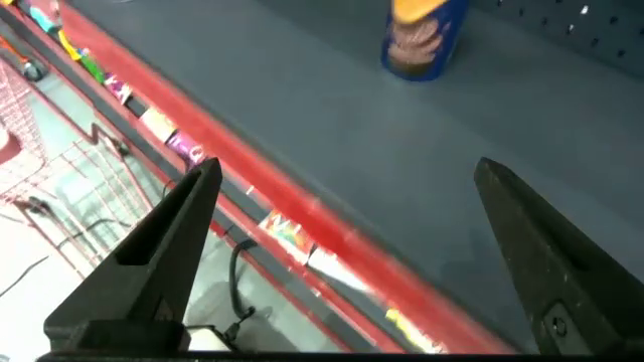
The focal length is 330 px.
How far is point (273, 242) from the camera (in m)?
0.674
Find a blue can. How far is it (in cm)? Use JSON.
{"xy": [419, 43], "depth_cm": 25.8}
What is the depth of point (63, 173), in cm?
135.2
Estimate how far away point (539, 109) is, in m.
0.289
